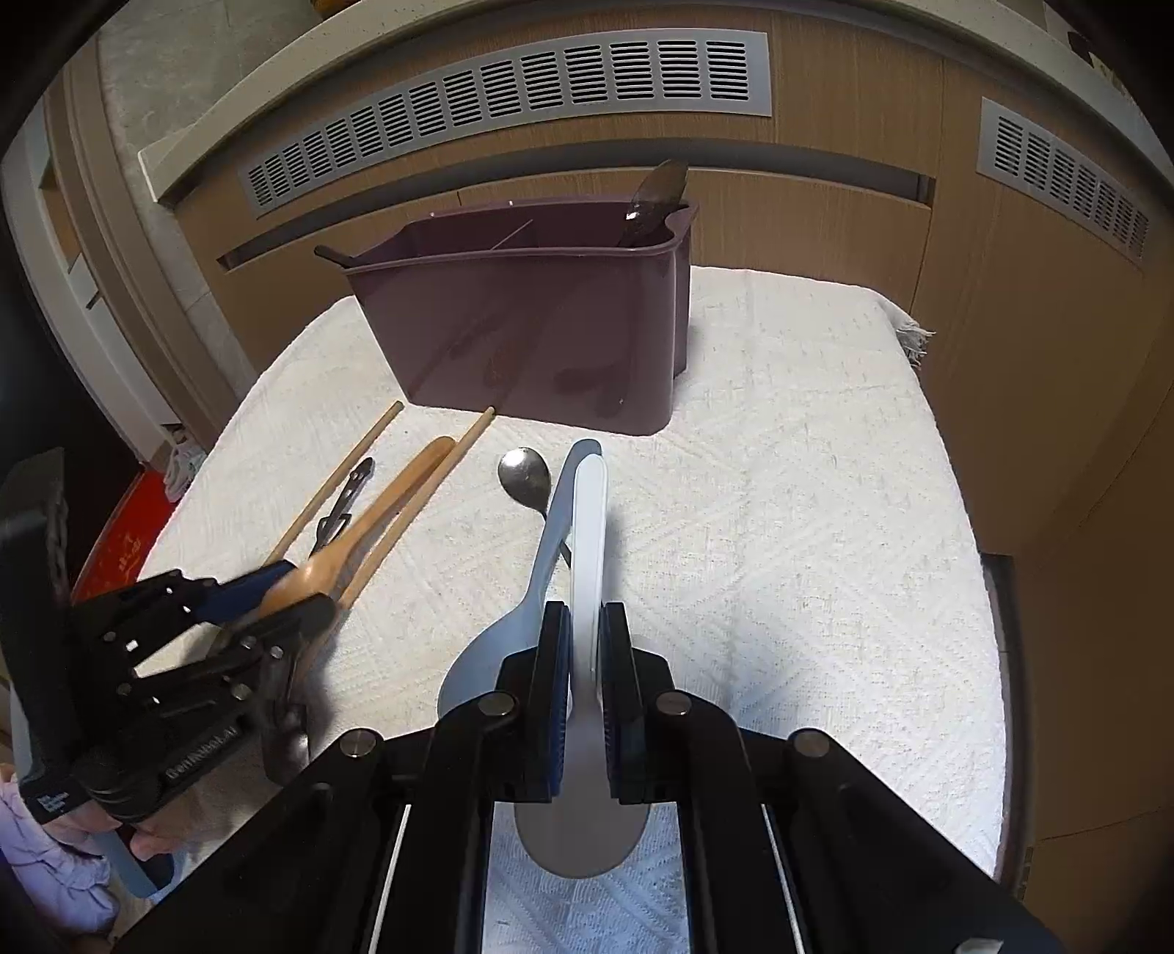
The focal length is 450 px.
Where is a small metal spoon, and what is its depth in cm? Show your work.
Location: (523, 475)
Edge pixels: (515, 501), (542, 457)
Apparent size = sqrt((542 - 515)^2 + (501 - 457)^2) = 52 px
Actual size: about 2.7 cm
Distance = focal length * actual size / apparent size = 450 * 2.7 / 52 = 23.4 cm
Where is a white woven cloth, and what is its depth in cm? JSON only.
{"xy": [792, 555], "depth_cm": 18.2}
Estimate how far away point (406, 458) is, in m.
0.253
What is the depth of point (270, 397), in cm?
33.1
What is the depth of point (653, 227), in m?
0.190
